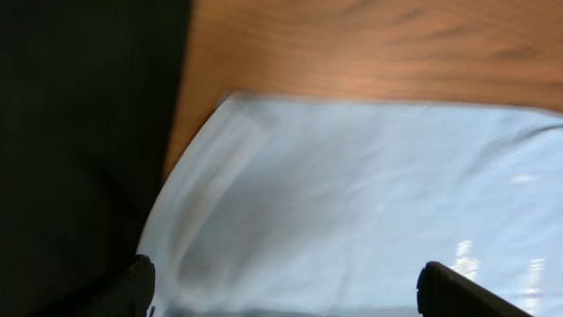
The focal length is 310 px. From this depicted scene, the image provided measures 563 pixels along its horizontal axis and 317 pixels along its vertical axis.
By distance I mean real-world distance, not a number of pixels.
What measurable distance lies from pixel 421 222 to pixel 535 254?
0.324ft

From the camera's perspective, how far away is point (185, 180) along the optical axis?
0.693 ft

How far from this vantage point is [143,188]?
201mm

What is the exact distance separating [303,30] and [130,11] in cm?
10.1

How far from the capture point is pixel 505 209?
0.224 m

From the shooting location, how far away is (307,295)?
0.231 metres

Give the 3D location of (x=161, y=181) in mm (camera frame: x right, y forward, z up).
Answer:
(-81, 209, -15)

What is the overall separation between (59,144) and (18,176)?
0.034m

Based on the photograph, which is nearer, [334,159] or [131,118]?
[131,118]

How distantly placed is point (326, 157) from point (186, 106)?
9.9 cm

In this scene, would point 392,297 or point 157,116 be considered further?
point 392,297

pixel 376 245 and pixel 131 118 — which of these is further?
pixel 376 245

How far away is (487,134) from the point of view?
8.41 inches

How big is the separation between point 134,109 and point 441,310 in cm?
18.4

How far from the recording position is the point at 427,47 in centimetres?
20.2

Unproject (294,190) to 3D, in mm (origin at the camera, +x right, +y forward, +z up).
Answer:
(9, 216, -23)

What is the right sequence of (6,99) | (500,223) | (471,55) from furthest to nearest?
(500,223)
(471,55)
(6,99)

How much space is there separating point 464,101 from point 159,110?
0.669 ft

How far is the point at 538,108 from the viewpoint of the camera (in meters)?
0.212

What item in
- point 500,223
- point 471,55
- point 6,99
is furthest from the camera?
point 500,223

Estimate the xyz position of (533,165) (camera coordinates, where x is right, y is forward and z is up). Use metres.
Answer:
(0.185, 0.219, -0.005)

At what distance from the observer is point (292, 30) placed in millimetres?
197

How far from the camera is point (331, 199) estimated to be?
0.714 feet
